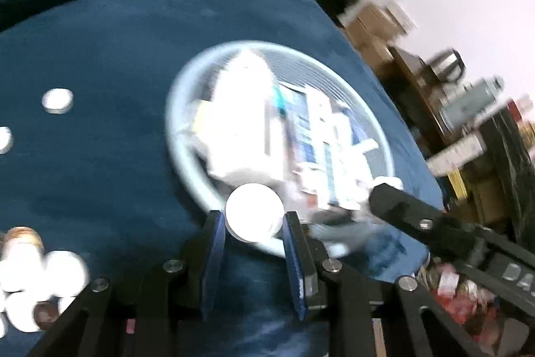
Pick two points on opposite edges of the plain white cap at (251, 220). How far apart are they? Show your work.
Real size ~ 3.1 cm
Opposite edges: (246, 242), (261, 184)
Apparent size = sqrt((261 - 246)**2 + (242 - 184)**2) = 60 px
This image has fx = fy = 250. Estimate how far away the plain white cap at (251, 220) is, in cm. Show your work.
Depth = focal length * real size / apparent size = 250 * 3.1 / 60 = 12.9 cm
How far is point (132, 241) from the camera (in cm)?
21.6
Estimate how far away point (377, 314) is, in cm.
6.4
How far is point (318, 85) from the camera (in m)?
0.359
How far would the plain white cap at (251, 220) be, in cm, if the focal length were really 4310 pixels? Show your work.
Depth = focal length * real size / apparent size = 4310 * 3.1 / 60 = 222.7 cm
